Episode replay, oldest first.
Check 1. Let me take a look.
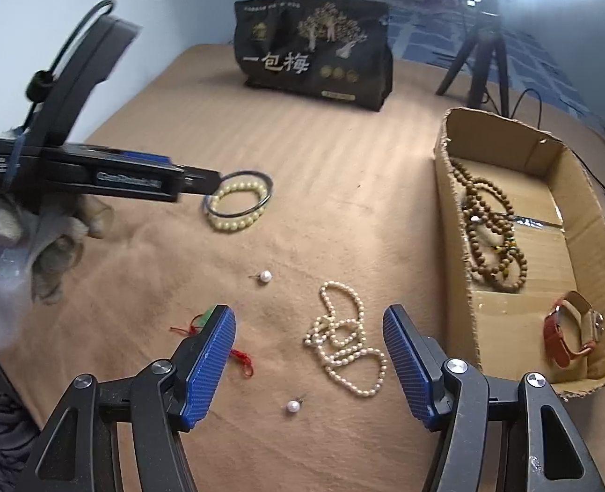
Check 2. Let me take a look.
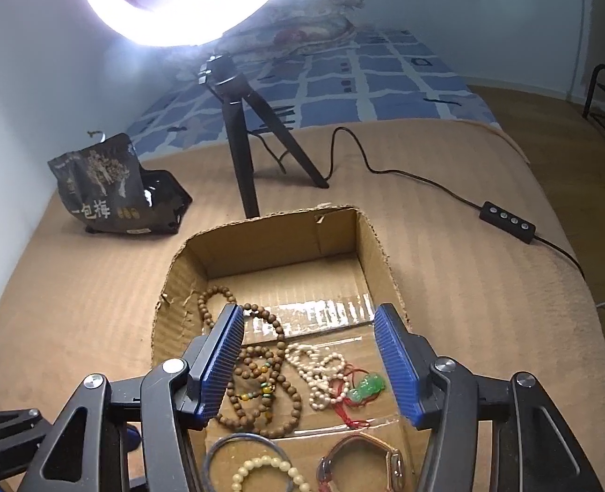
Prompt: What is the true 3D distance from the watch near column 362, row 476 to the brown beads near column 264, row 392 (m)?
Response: 0.096 m

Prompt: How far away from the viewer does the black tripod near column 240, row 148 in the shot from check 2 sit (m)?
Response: 0.266 m

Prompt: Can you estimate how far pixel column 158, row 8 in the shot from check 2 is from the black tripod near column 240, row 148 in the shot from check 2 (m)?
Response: 0.167 m

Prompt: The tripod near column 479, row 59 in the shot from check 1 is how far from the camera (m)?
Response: 0.234 m

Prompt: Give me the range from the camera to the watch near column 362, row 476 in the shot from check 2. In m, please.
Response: 0.148 m

